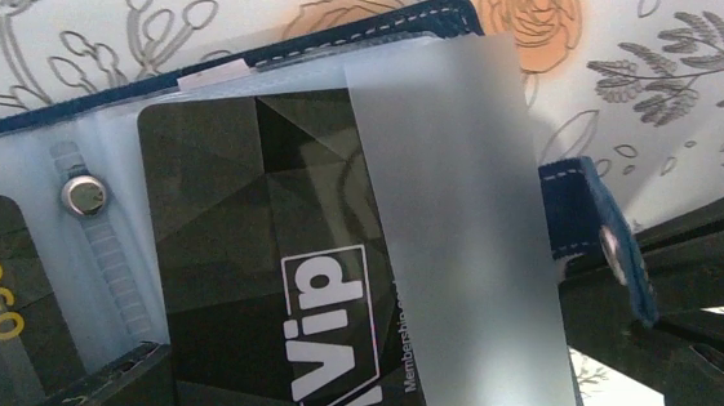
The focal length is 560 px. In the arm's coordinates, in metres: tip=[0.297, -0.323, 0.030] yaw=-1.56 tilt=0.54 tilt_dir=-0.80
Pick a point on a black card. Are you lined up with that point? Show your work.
Black card: pixel (291, 343)
Spot straight below the gripper: (411, 359)
Gap right in the picture ≈ -0.021 m
Gap up in the picture ≈ 0.006 m
Picture right, in the arm's axes = (cos(yaw), sin(yaw)) = (cos(-1.56), sin(-1.56)) = (0.011, -1.000)
Picture up, in the arm's axes = (-sin(yaw), cos(yaw)) = (1.000, 0.011)
Move = gap right × picture right + gap up × picture up = -0.021 × (0.011, -1.000) + 0.006 × (1.000, 0.011) = (0.006, 0.021) m
Goal = tip + move = (0.297, -0.323) + (0.006, 0.021) = (0.303, -0.302) m
Length of the move = √(0.006² + 0.021²) = 0.022 m
Lined up (within 0.02 m)? 0.022 ≥ 0.02, so no
